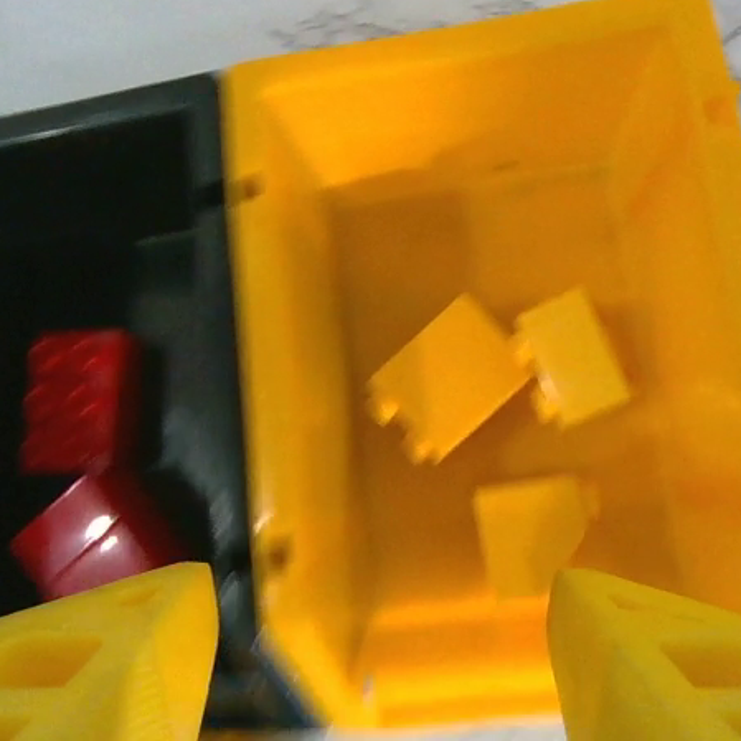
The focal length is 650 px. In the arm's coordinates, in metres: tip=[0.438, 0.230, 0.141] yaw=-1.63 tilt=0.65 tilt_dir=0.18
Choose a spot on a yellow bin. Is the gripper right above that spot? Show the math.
Yellow bin: at (284, 444)
Going straight down, the gripper lands at: (450, 534)
Error right in the picture ≈ -0.033 m
Error up in the picture ≈ 0.025 m
Picture right, in the arm's axes = (cos(yaw), sin(yaw)) = (cos(-1.63), sin(-1.63)) = (-0.059, -0.998)
Picture up, in the arm's axes = (-sin(yaw), cos(yaw)) = (0.998, -0.059)
Move = error right · picture right + error up · picture up = -0.033 · (-0.059, -0.998) + 0.025 · (0.998, -0.059) = (0.027, 0.031) m
Goal = tip + move = (0.438, 0.230) + (0.027, 0.031) = (0.465, 0.261) m
Length of the move = √(0.027² + 0.031²) = 0.041 m
Lined up (within 0.02 m)? 0.041 ≥ 0.02, so no
